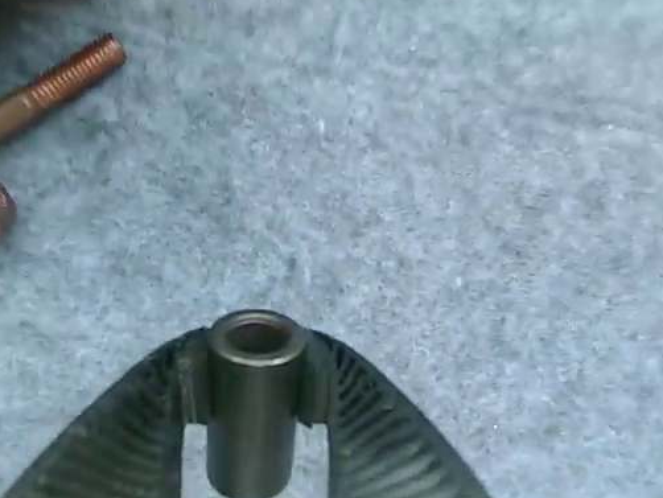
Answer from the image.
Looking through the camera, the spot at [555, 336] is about 18.7 cm away.
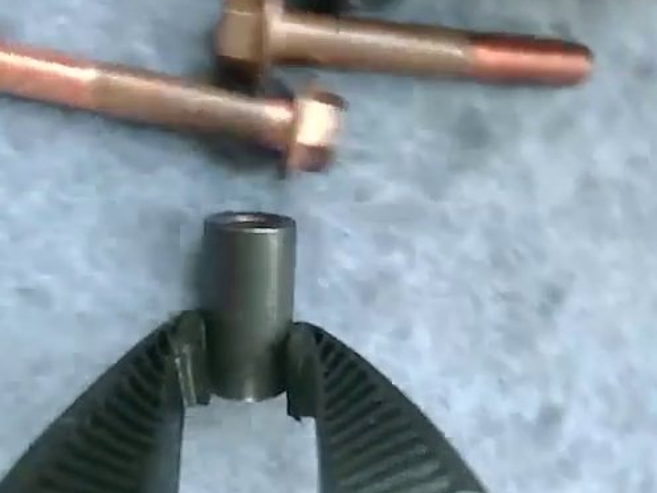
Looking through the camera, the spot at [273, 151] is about 11.7 cm away.
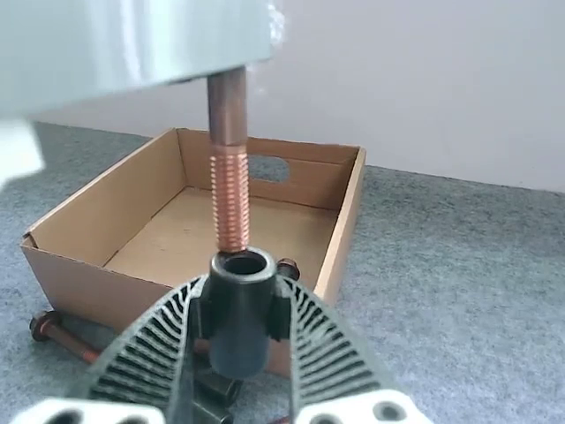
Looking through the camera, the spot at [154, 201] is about 37.0 cm away.
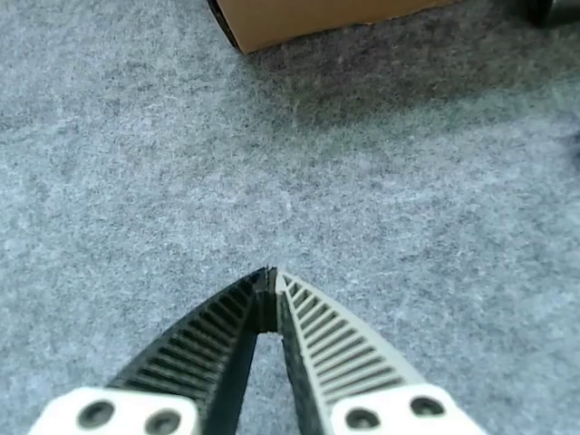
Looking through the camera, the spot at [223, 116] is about 14.8 cm away.
